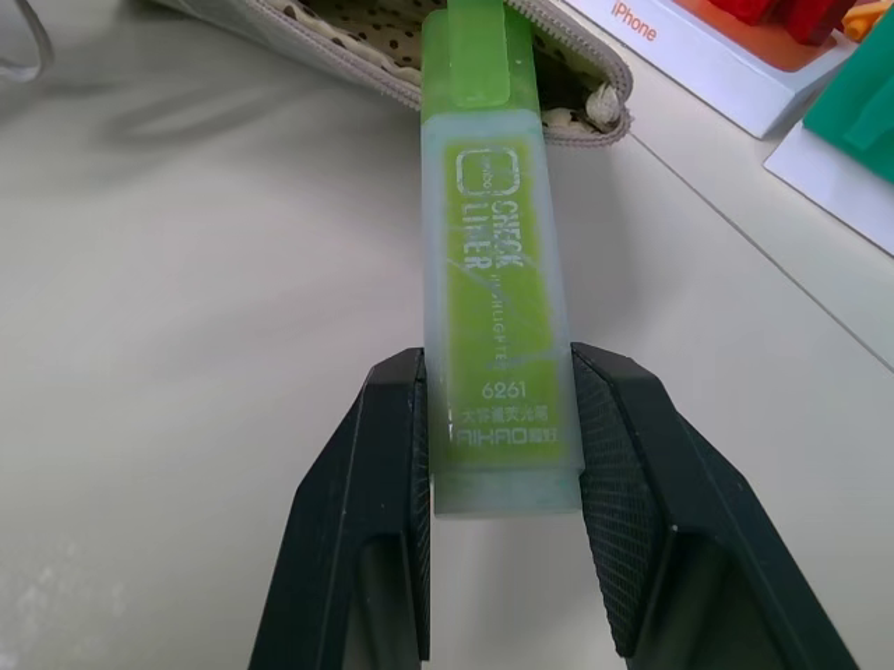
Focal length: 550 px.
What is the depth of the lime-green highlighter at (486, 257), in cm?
9.5
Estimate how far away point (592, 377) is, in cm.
8.1
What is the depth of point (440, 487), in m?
0.083
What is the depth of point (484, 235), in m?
0.098
